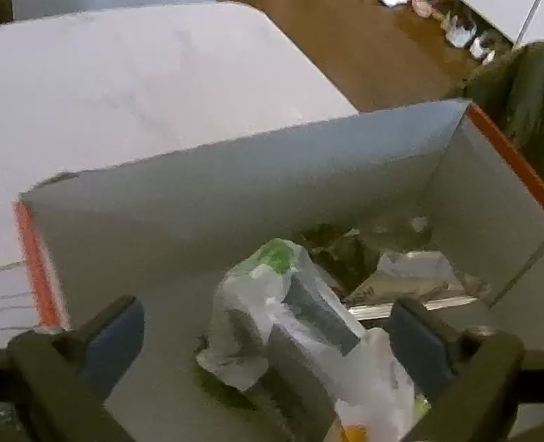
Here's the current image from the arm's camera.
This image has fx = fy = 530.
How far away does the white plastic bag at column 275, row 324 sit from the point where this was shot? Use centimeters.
23.9 cm.
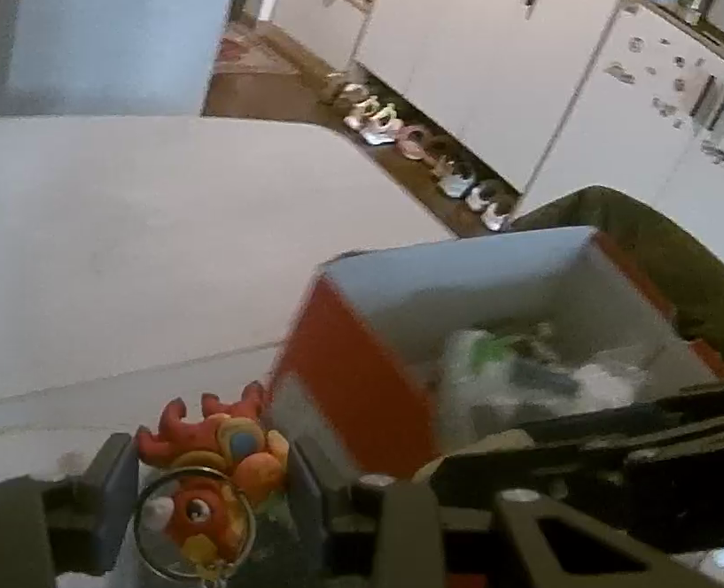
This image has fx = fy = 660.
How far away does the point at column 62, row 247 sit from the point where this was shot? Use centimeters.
41.7 cm.
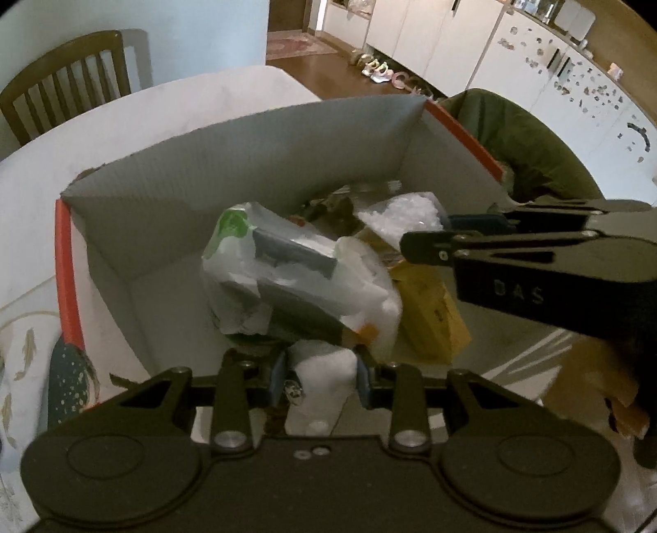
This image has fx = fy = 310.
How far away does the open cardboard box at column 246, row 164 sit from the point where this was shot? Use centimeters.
19.6 cm.
